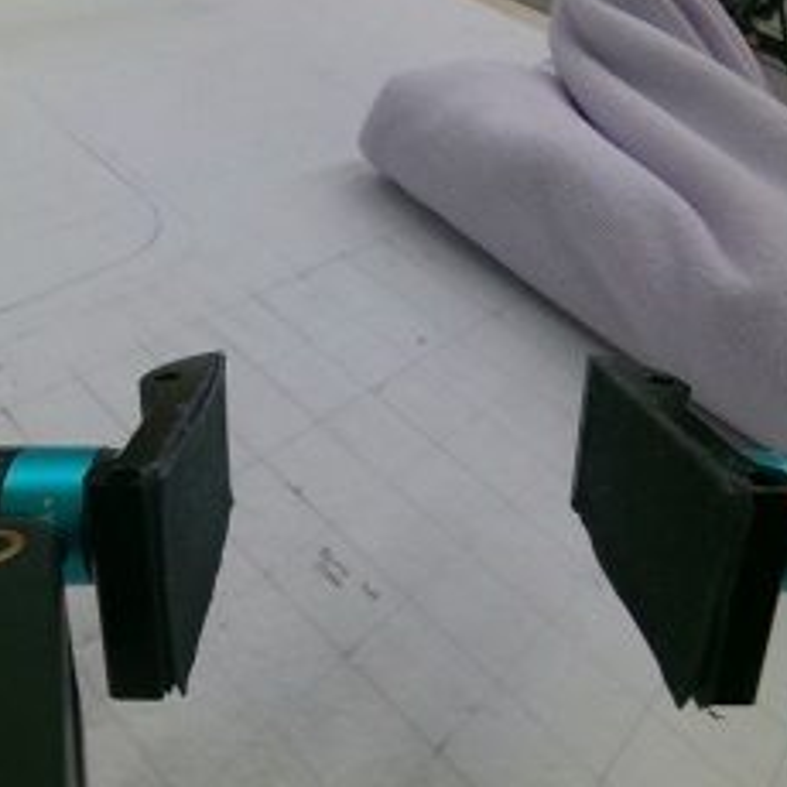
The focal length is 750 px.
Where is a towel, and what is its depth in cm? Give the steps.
Pixel: (703, 224)
Edge pixels: (593, 329), (769, 97)
Size in the image = √((769 - 593)² + (329 - 97)²) = 291 px
Actual size ≈ 8.6 cm
Distance from the camera = focal length · actual size / size in the image = 750 · 8.6 / 291 = 22.2 cm
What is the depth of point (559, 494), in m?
0.19
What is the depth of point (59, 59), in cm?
31.3
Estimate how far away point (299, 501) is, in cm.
17.1
